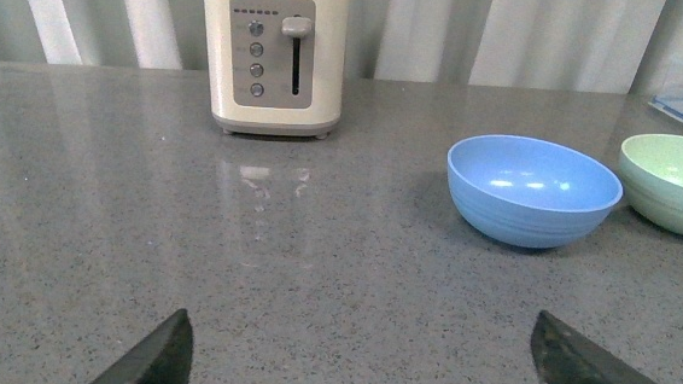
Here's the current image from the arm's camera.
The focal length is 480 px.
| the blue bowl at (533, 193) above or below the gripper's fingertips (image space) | above |
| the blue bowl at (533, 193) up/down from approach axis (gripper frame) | 0.123 m down |
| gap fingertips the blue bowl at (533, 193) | 0.387 m |
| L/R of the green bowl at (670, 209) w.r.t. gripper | right |
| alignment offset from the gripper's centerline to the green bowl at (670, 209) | 0.289 m right and 0.117 m down |
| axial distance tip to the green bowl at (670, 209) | 0.272 m |
